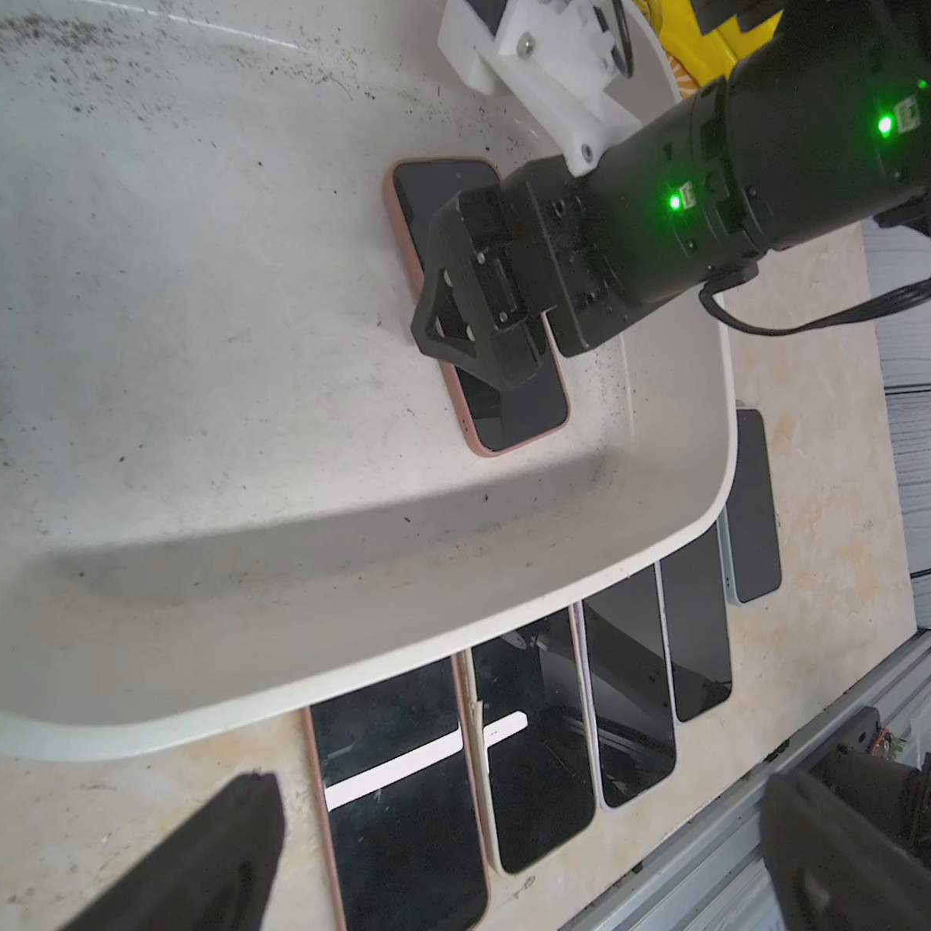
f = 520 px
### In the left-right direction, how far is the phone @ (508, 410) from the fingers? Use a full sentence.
The lateral shift required before the jaws line up with the phone @ (508, 410) is 0.005 metres to the right.

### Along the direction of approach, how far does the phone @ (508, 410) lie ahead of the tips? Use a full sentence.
The approach-axis offset between the TCP and the phone @ (508, 410) is 0.212 metres.

